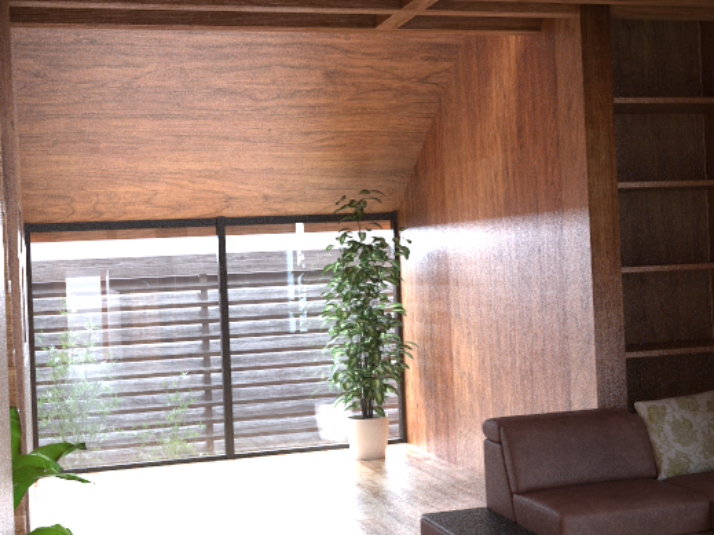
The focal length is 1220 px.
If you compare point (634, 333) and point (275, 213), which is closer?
point (634, 333)

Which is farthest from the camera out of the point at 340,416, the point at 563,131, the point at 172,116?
the point at 340,416

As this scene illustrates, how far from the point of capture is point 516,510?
4.78 meters

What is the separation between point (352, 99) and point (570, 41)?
1932 millimetres

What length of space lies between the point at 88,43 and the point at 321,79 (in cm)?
129

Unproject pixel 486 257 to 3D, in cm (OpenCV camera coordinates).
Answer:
(70, -5, 659)

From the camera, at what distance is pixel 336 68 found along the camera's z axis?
22.3 feet

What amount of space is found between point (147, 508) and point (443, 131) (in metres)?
2.70

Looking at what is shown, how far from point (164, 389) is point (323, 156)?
1810 millimetres

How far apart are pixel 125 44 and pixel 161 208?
1.56 metres

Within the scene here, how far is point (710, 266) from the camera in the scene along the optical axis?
5463 mm

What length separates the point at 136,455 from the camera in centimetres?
781

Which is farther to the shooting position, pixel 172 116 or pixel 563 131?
pixel 172 116

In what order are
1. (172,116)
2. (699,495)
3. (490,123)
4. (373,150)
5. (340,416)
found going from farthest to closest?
(340,416), (373,150), (172,116), (490,123), (699,495)

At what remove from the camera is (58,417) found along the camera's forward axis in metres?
7.69

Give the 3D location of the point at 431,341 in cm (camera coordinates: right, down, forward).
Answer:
(47, 46, 760)

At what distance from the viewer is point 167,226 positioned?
784 centimetres

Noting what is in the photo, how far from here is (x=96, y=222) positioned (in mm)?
7730

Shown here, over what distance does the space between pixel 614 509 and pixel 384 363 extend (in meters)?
3.23

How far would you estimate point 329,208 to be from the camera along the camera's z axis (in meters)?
8.04

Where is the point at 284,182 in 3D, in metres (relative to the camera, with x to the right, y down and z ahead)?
(-0.45, -0.54, 7.69)

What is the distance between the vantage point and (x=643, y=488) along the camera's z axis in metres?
4.65

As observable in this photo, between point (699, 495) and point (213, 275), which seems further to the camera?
point (213, 275)
